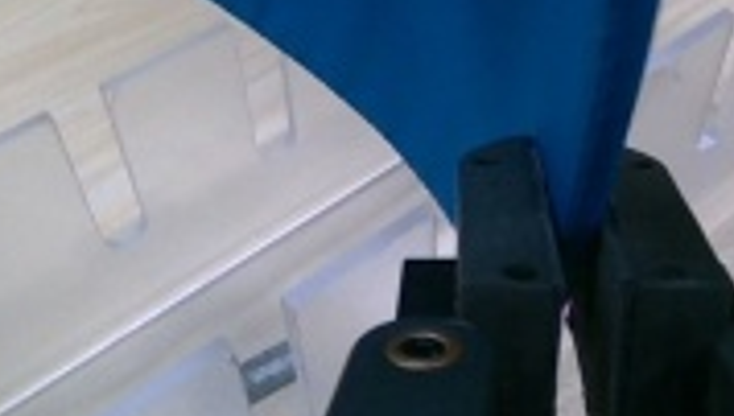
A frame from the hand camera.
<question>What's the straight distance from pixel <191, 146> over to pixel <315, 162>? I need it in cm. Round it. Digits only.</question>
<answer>4</answer>
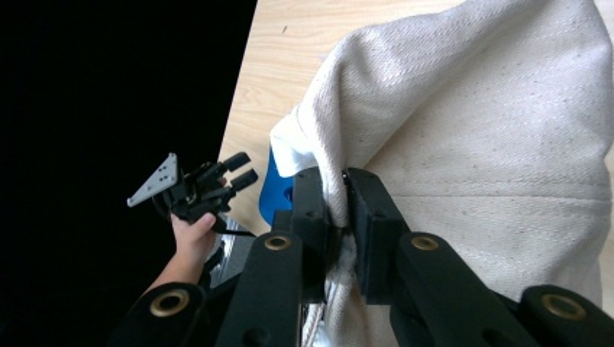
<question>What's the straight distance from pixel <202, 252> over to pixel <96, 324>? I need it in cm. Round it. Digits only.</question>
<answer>113</answer>
